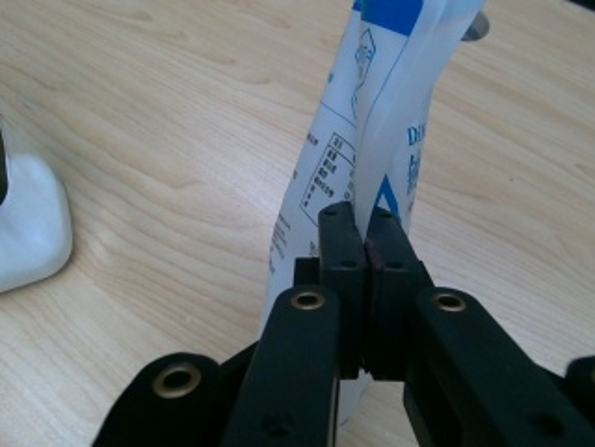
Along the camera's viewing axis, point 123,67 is 304 millimetres out.
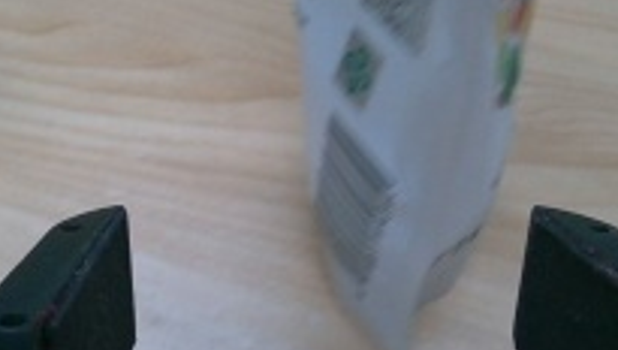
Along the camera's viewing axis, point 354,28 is 128 millimetres out.
